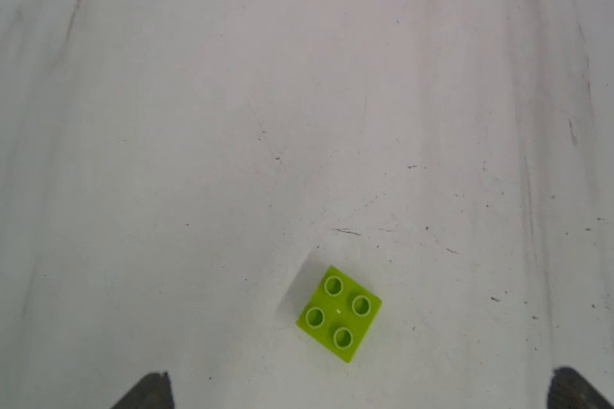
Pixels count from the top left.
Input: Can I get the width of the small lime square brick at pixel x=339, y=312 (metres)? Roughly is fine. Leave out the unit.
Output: 0.03
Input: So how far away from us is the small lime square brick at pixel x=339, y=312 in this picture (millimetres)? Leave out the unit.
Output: 208
